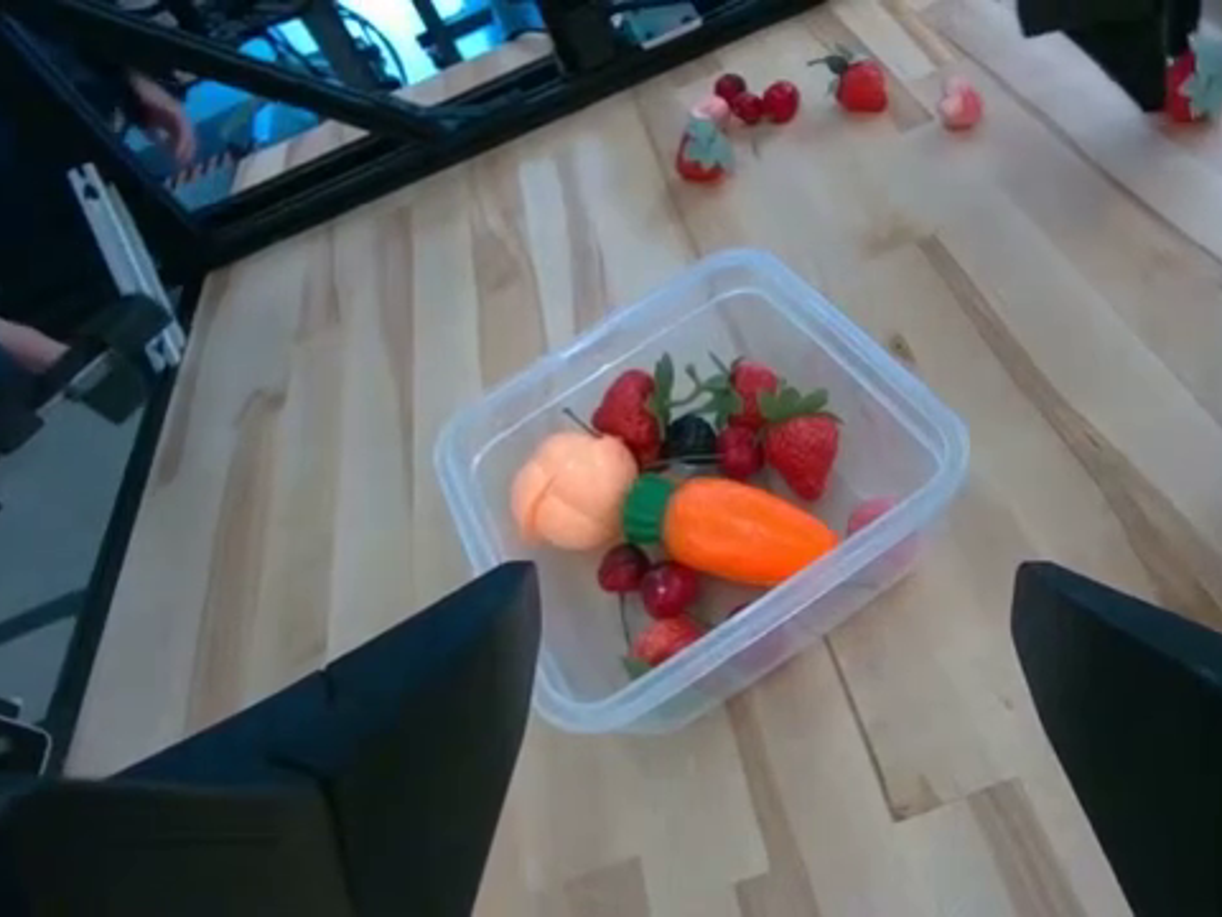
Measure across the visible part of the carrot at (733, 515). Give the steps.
Physical size ≈ 3.7 cm
Opposite edges: (715, 573), (744, 484)
Size in the image = √((744 − 715)² + (573 − 484)²) = 94 px
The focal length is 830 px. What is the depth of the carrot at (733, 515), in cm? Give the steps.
Distance from the camera = focal length × physical size ÷ size in the image = 830 × 3.7 ÷ 94 = 32.7 cm
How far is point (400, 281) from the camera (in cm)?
56.7
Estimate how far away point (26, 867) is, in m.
0.034
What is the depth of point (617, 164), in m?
0.579
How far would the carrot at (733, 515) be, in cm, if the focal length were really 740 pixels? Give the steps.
Distance from the camera = focal length × physical size ÷ size in the image = 740 × 3.7 ÷ 94 = 29.1 cm
